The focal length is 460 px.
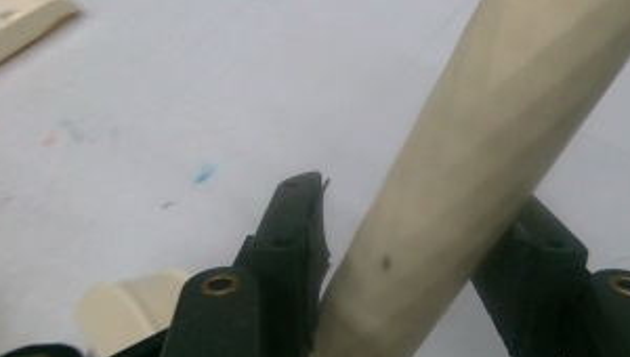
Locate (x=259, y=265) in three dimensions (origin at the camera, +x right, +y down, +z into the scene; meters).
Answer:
(-0.009, 0.015, 0.078)

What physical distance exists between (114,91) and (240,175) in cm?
10.3

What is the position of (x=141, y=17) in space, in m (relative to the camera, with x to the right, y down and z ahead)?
(-0.111, -0.103, 0.310)

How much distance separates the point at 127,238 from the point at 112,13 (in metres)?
0.17

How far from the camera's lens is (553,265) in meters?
0.07

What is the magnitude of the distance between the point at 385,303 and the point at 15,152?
0.25m

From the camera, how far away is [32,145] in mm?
261

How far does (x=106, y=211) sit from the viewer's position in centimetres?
22.9

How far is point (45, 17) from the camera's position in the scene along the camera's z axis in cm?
30.7

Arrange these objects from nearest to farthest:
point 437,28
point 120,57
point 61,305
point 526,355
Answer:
point 526,355 → point 61,305 → point 437,28 → point 120,57

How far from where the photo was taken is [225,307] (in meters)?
0.07

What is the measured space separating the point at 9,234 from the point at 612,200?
0.918ft

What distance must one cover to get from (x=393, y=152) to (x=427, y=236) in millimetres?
147

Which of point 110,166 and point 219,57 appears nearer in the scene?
point 110,166

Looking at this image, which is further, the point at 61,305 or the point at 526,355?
the point at 61,305

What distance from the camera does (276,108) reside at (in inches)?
9.81

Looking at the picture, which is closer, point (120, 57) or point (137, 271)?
point (137, 271)

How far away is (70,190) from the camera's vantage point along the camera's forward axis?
240mm

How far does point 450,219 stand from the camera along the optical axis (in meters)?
0.07

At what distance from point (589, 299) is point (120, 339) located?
0.587 ft

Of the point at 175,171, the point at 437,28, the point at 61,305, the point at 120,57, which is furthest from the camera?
the point at 120,57

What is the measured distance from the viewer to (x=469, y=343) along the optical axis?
6.55 inches

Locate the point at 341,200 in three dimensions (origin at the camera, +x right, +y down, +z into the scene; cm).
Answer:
(1.3, 1.0, 21.1)
